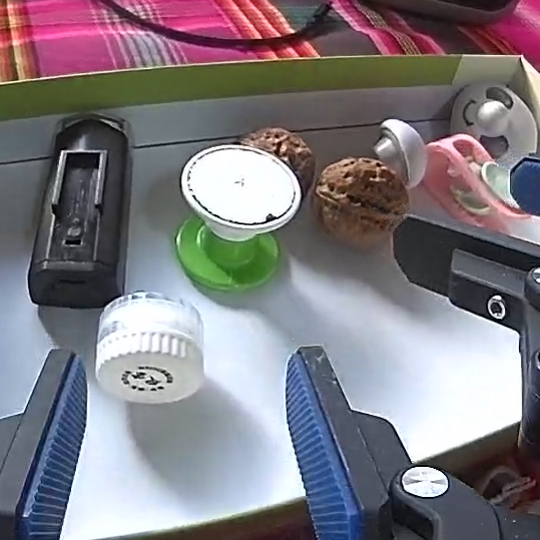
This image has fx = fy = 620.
Suppose the green-edged box at (186, 79) doesn't move. Would the white cap at (150, 363) have to travel farther from the camera or closer to the camera to reach it?
Answer:
farther
Does the white cap at (150, 363) have to shift right or left so it's in the horizontal middle of the photo?
Answer:
right
Using the white cap at (150, 363) as the anchor, which vertical direction in the image is the black charger? Answer up or down.
Answer:
up
Does the black charger have to shift right or left so it's in the horizontal middle of the photo?
Answer:
right
Is the white cap at (150, 363) too wide to fit in the gripper, which opens to 1 cm?
Answer:
yes
Compared to the green-edged box at (186, 79), is the black charger more to the left or to the right in this photo?
Answer:
left
If the robot picked up the black charger and carried it over to the green-edged box at (186, 79), would it move up or down in the image?
Answer:
up
